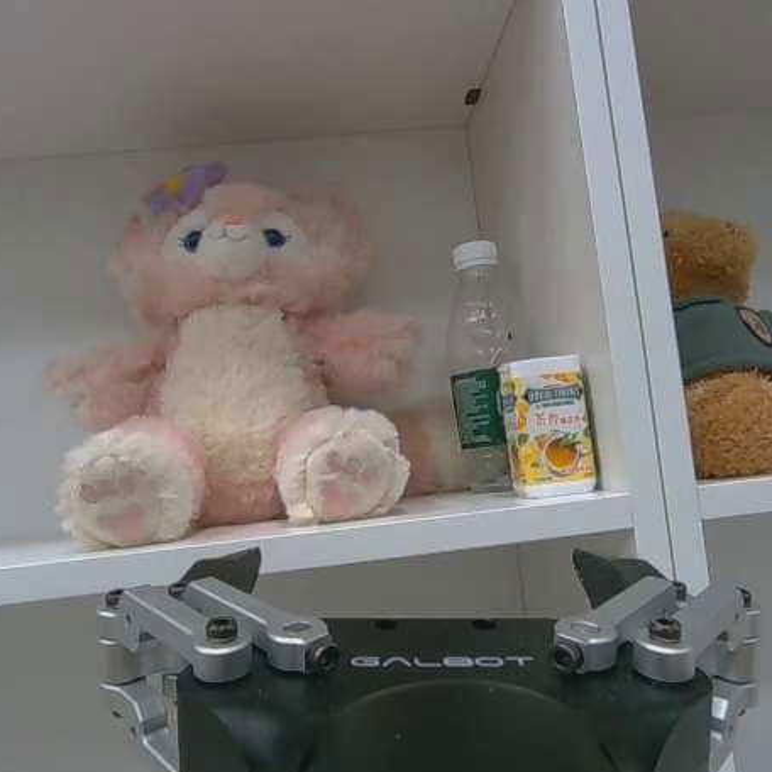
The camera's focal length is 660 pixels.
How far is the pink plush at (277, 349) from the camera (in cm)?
43.9
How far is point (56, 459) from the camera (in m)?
0.549
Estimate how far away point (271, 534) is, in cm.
34.0
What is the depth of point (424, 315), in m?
0.583
